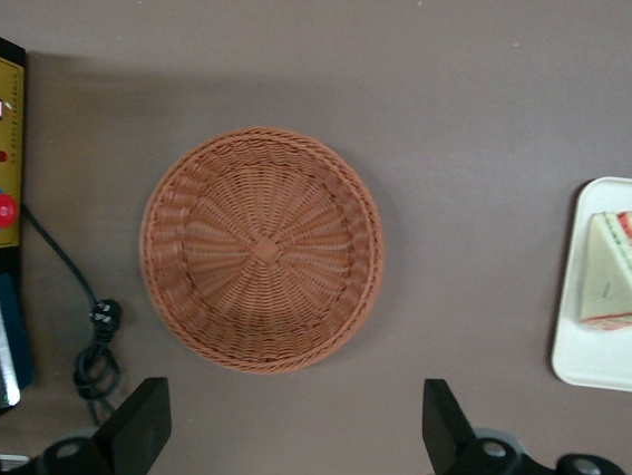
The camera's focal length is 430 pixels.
the spot at pixel (18, 432) z distance from camera (cm): 62.3
the spot at pixel (564, 84) z distance from camera (cm): 52.1
the spot at pixel (367, 386) z distance from camera (cm): 57.0
the spot at pixel (490, 388) z distance from camera (cm): 55.5
the spot at pixel (418, 108) z distance from camera (cm): 53.9
the spot at pixel (552, 262) z distance from camera (cm): 53.7
distance camera to the spot at pixel (26, 136) (cm): 59.1
the spot at pixel (564, 84) to the spot at pixel (552, 262) straight line (cm): 22.1
